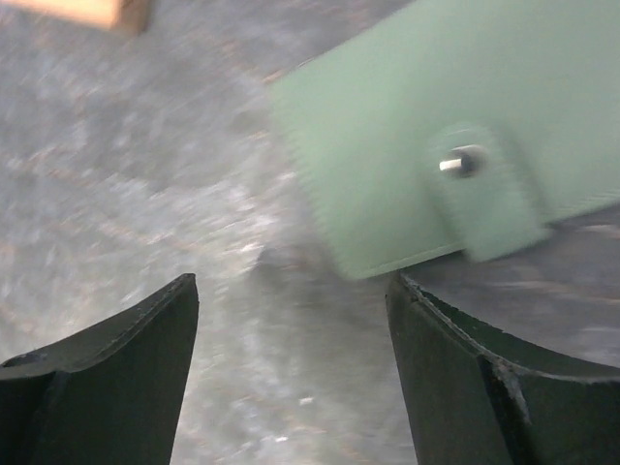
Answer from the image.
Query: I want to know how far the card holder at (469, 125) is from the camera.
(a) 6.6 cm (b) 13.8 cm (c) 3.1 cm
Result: b
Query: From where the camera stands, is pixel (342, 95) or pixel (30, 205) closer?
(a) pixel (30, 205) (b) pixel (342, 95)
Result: b
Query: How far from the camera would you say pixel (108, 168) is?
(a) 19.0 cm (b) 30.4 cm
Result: a
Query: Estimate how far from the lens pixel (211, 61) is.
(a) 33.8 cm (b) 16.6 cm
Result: b
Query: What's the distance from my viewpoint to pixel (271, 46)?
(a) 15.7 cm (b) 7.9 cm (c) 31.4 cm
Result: a
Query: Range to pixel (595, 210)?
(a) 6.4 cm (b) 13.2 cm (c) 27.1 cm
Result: b
